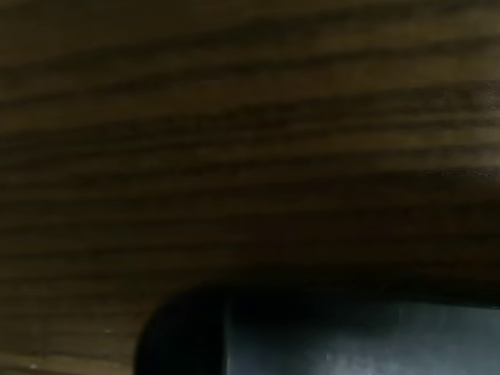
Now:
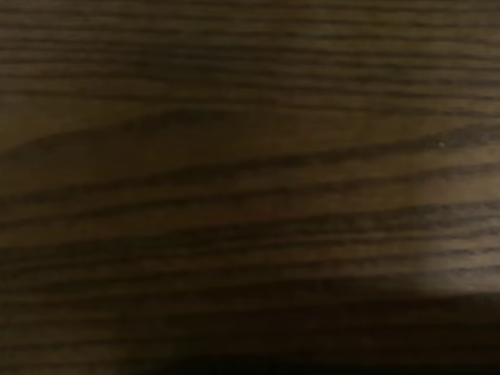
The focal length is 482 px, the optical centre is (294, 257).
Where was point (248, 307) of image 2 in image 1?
[328, 207]
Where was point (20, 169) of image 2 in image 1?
[36, 28]
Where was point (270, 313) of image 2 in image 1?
[356, 215]
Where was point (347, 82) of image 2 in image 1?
out of view
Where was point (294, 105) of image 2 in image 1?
out of view
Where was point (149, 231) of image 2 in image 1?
[202, 109]
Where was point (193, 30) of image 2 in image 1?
out of view
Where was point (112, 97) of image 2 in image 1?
out of view
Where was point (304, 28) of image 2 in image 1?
out of view
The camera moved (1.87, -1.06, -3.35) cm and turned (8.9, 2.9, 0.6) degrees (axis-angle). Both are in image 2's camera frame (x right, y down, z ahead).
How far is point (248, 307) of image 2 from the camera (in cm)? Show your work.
In image 1: (328, 207)
Lens distortion: small
Corrected for the turn = (328, 207) rotated by (-8.9, -2.9, -0.6) degrees = (303, 282)
Shift in x = 303 - 248 = 55 px
Pixels from centre = 303 - 294 = 9 px
Depth = (focal length · move right - pixels from centre · move ahead) / shift = (482 · 1.87 - 9 · (-3.35)) / 55 = (901.34 - (-30.15)) / 55 = 931.49 / 55 = 16.9 cm
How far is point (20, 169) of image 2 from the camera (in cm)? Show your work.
In image 1: (36, 28)
Lens distortion: small
Corrected for the turn = (36, 28) rotated by (-8.9, -2.9, -0.6) degrees = (18, 112)
Shift in y = 112 - 169 = -57 px
Pixels from centre = 112 - 257 = -145 px
Depth = (focal length · move down - pixels from centre · move ahead) / shift = (482 · (-1.06) - (-145) · (-3.35)) / (-57) = (-510.92 - 485.75) / (-57) = -996.67 / (-57) = 17.5 cm
